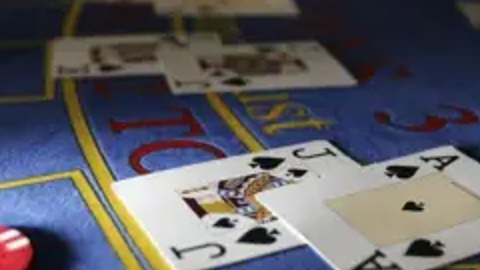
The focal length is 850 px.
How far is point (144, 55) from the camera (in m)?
0.43
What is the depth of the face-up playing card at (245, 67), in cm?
41.2
